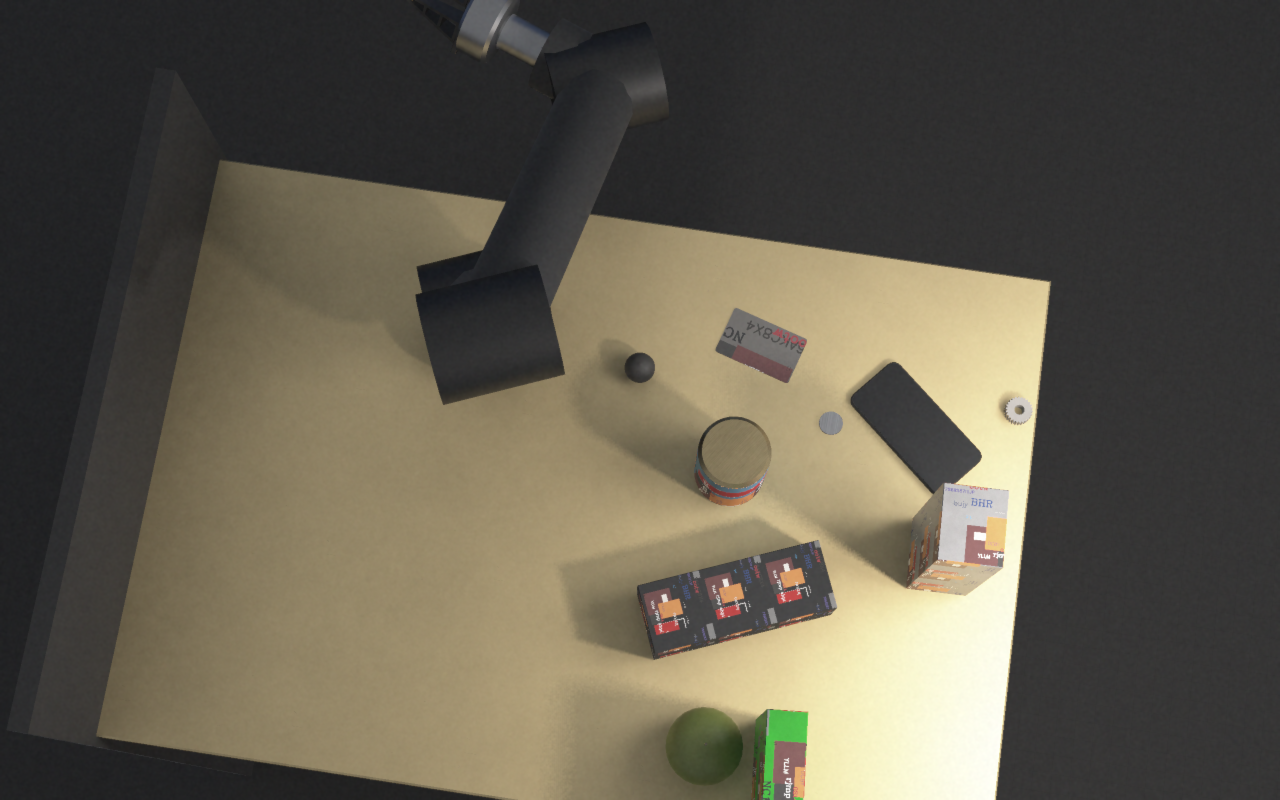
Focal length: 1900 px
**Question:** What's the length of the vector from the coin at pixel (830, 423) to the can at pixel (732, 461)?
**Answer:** About 0.17 metres, straight-line.

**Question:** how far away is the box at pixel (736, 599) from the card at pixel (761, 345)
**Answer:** Roughly 0.29 metres.

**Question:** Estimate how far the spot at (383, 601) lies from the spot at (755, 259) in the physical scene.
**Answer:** The distance is about 0.54 metres.

